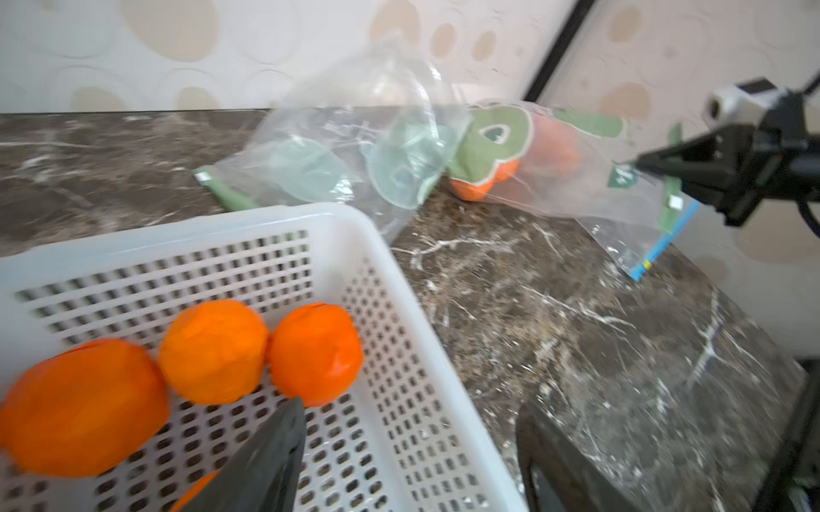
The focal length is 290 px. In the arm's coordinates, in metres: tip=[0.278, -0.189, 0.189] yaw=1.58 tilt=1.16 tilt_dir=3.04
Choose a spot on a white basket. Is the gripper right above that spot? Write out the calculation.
White basket: pixel (398, 283)
Spot straight below the gripper: (350, 466)
Gap right in the picture ≈ 0.013 m
Gap up in the picture ≈ 0.098 m
Picture right, in the arm's axes = (cos(yaw), sin(yaw)) = (cos(1.58), sin(1.58)) = (-0.009, 1.000)
Picture up, in the arm's axes = (-sin(yaw), cos(yaw)) = (-1.000, -0.009)
Move = gap right · picture right + gap up · picture up = 0.013 · (-0.009, 1.000) + 0.098 · (-1.000, -0.009) = (-0.098, 0.012) m
Goal = tip + move = (0.278, -0.189) + (-0.098, 0.012) = (0.180, -0.177) m
Length of the move = √((-0.098)² + 0.012²) = 0.099 m
Lined up (within 0.02 m)? 0.099 ≥ 0.02, so no
